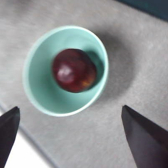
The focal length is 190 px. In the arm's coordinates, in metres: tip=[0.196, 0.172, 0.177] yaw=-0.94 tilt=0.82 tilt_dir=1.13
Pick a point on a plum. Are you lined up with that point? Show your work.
Plum: pixel (74, 70)
Spot straight below the gripper: (122, 122)
Offset right in the image ≈ -0.038 m
Offset up in the image ≈ 0.058 m
Image right, in the arm's axes = (cos(yaw), sin(yaw)) = (cos(-0.94), sin(-0.94)) = (0.590, -0.808)
Image up, in the arm's axes = (-sin(yaw), cos(yaw)) = (0.808, 0.590)
Move = offset right * image right + offset up * image up = -0.038 * (0.590, -0.808) + 0.058 * (0.808, 0.590) = (0.024, 0.065) m
Goal = tip + move = (0.196, 0.172) + (0.024, 0.065) = (0.220, 0.237) m
Length of the move = sqrt(0.024^2 + 0.065^2) = 0.069 m
Lined up (within 0.02 m)? 0.069 >= 0.02, so no
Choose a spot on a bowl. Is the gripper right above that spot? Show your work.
Bowl: pixel (37, 88)
Spot straight below the gripper: (122, 122)
Offset right in the image ≈ -0.105 m
Offset up in the image ≈ 0.044 m
Image right, in the arm's axes = (cos(yaw), sin(yaw)) = (cos(-0.94), sin(-0.94)) = (0.590, -0.808)
Image up, in the arm's axes = (-sin(yaw), cos(yaw)) = (0.808, 0.590)
Move = offset right * image right + offset up * image up = -0.105 * (0.590, -0.808) + 0.044 * (0.808, 0.590) = (-0.026, 0.111) m
Goal = tip + move = (0.196, 0.172) + (-0.026, 0.111) = (0.170, 0.283) m
Length of the move = sqrt((-0.026)^2 + 0.111^2) = 0.114 m
Lined up (within 0.02 m)? 0.114 >= 0.02, so no
